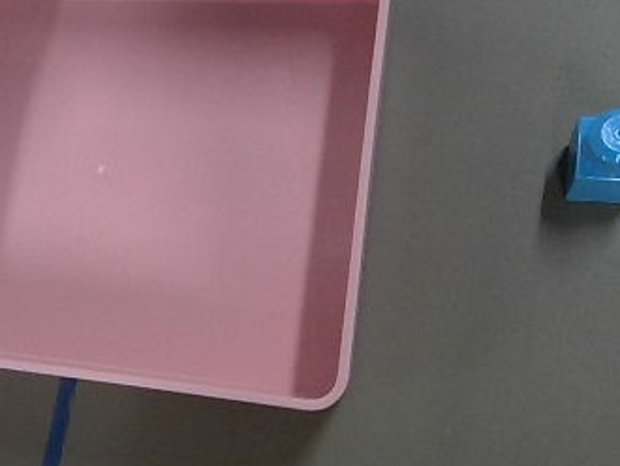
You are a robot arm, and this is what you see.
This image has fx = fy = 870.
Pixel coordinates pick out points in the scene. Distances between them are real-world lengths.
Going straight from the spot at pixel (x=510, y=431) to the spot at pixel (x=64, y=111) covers 30.5 cm.
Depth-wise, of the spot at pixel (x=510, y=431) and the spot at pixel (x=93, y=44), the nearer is the spot at pixel (x=510, y=431).
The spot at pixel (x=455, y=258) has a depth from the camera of 45.9 cm.
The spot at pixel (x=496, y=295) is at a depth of 45.2 cm.
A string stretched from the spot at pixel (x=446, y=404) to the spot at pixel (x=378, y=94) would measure 16.2 cm.
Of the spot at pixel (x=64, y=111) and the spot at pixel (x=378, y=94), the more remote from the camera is the spot at pixel (x=64, y=111).
